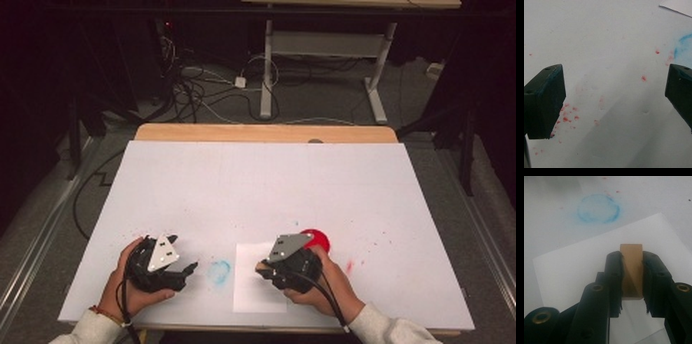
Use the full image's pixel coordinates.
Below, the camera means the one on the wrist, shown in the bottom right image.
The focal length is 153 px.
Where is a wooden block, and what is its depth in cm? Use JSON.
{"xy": [631, 270], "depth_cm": 9.8}
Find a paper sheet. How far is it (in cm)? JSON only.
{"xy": [576, 277], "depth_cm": 14.1}
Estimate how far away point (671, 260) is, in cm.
15.2
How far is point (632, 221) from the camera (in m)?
0.170
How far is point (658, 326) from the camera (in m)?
0.126
